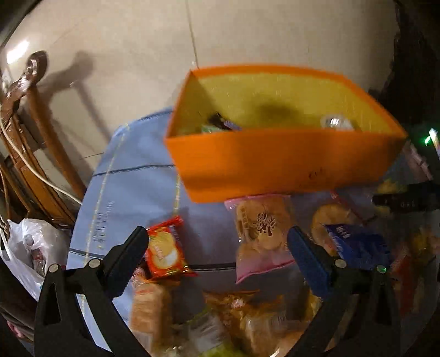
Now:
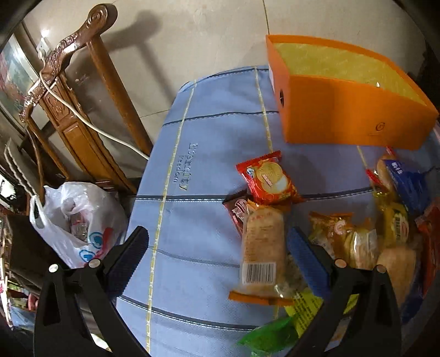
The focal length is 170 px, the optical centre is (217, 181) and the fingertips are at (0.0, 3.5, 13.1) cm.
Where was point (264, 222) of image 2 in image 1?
[147, 297]
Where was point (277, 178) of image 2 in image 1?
[167, 251]
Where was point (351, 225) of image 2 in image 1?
[250, 306]
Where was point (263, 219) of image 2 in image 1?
[146, 294]
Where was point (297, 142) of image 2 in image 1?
[206, 201]
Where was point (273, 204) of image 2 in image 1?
[161, 279]
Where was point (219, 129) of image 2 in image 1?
[134, 185]
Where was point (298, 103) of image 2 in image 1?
[188, 166]
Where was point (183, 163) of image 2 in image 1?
[101, 222]
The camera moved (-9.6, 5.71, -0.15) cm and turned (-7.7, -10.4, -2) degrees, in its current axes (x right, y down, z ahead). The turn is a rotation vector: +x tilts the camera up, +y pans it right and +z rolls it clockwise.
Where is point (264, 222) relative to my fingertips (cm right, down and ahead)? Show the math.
In image 1: (147, 297)
Lens distortion: too large to triangulate
Depth by eye ≈ 14.6 cm
Right of the camera ≈ 4.2 cm
Down from the camera ≈ 3.7 cm
Offset = (right, down, depth) − fingertips = (4.2, 3.7, 14.6) − (0.0, 3.5, 13.1) = (4.2, 0.2, 1.5) cm
Would closing now pinch that exact spot? maybe
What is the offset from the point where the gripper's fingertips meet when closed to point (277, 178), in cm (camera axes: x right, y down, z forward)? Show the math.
In image 1: (167, 251)
Lens distortion: too large to triangulate
Depth by eye ≈ 19.2 cm
Right of the camera ≈ 7.0 cm
Down from the camera ≈ -0.3 cm
Offset = (right, down, depth) − fingertips = (7.0, -0.3, 19.2) − (0.0, 3.5, 13.1) = (7.0, -3.8, 6.1) cm
Would closing now pinch that exact spot? no
